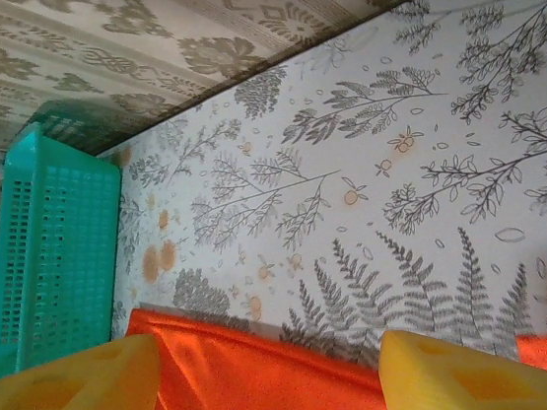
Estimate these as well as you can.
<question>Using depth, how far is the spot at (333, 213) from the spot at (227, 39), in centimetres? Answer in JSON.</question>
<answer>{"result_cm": 14.4}</answer>
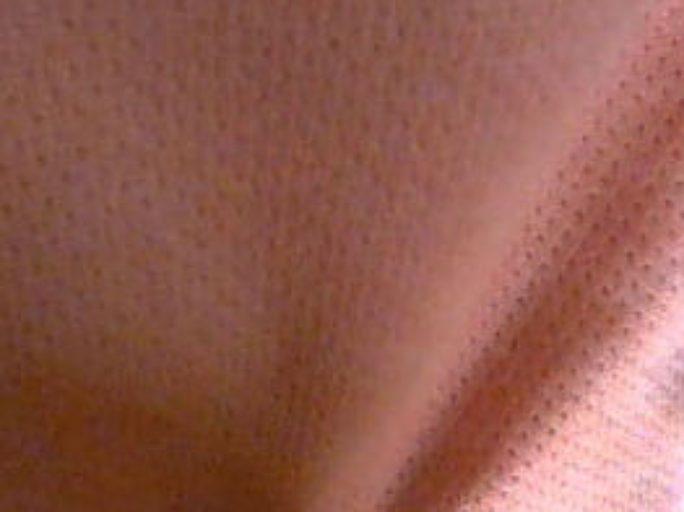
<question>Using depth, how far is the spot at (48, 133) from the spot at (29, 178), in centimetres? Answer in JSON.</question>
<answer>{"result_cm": 0.3}</answer>
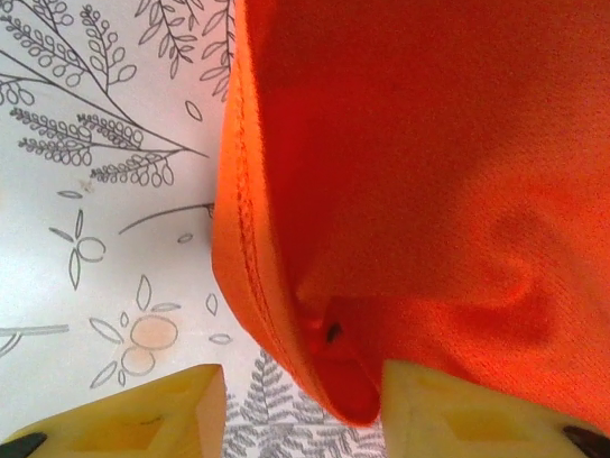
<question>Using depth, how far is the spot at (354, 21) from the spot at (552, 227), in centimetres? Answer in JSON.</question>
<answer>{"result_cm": 8.8}</answer>
